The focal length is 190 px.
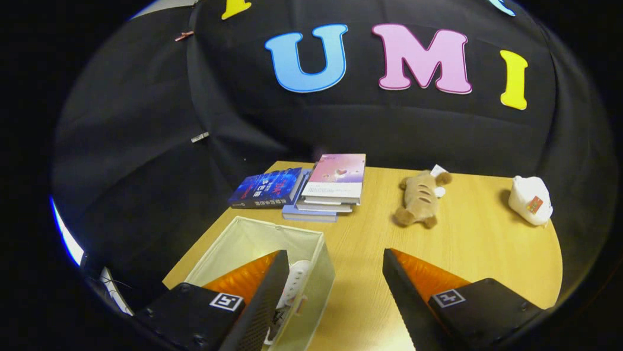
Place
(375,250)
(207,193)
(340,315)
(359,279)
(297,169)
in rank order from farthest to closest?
(207,193)
(297,169)
(375,250)
(359,279)
(340,315)

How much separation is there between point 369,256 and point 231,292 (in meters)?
0.401

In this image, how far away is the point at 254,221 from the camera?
1.129ft

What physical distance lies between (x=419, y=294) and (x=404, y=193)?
0.555 meters

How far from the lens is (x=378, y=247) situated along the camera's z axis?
16.80 inches

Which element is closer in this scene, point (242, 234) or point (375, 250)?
point (242, 234)

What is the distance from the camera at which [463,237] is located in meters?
0.363

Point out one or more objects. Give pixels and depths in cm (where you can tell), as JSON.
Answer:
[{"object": "blue book", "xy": [266, 189], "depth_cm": 63.4}, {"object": "brown plush toy", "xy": [420, 197], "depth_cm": 45.9}, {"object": "wooden table", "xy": [474, 253], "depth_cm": 30.7}, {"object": "white plush toy", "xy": [530, 199]}, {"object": "white shoe", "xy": [294, 283]}, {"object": "pale translucent storage box", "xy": [315, 265], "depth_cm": 25.5}]

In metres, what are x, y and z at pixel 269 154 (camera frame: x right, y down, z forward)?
(-0.222, -0.126, 0.993)

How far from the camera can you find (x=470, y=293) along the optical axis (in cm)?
5.2

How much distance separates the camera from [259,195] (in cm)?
62.0

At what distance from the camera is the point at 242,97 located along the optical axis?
2.736 ft

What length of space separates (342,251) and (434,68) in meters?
0.732

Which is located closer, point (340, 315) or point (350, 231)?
point (340, 315)

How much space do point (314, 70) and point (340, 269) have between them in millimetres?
751

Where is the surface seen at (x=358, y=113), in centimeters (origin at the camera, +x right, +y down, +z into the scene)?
(17.2, -27.5, 69.5)

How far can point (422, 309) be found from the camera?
62 mm

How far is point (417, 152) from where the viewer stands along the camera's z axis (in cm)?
69.2
